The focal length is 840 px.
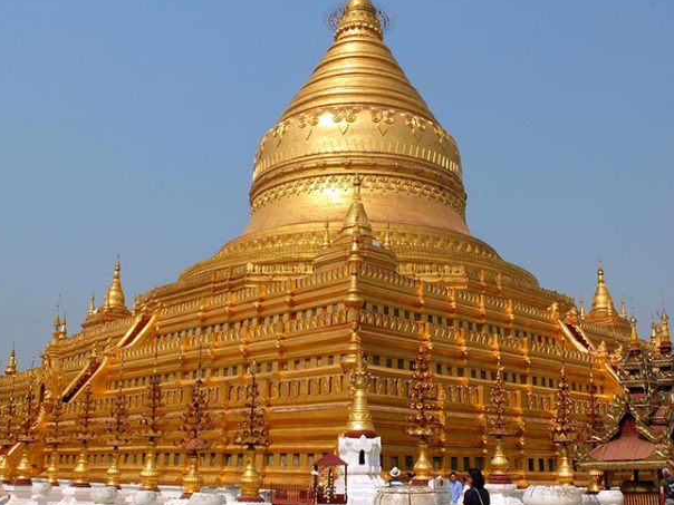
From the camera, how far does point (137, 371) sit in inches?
1518

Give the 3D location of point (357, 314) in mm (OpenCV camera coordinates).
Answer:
(747, 2254, 30217)

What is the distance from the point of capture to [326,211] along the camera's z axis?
1699 inches

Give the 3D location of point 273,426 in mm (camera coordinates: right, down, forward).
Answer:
(-2276, 6288, 30266)

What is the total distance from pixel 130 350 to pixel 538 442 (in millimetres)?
18981

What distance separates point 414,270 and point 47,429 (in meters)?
18.0

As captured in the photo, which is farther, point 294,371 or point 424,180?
point 424,180

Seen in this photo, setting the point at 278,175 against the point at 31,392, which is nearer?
the point at 31,392

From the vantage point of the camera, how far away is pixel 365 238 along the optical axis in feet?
114

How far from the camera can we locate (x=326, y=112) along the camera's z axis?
155 ft

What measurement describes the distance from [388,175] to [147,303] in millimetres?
14477

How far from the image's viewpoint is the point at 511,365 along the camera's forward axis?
116 feet

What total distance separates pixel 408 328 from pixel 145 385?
13327 millimetres

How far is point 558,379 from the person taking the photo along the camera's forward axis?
37233 mm

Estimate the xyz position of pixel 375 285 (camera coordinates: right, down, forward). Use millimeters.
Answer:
(1484, 1288, 32229)

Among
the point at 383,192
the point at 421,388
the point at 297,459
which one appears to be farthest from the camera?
the point at 383,192

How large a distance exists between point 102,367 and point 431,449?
17.7 meters

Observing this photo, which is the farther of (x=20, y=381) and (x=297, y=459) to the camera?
(x=20, y=381)

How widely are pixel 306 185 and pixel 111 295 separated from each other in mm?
16950

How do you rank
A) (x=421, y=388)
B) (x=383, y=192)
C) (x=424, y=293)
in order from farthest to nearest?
(x=383, y=192) → (x=424, y=293) → (x=421, y=388)

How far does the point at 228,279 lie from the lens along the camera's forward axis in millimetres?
39434

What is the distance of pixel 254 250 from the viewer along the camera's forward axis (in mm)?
41334

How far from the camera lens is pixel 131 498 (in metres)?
26.7
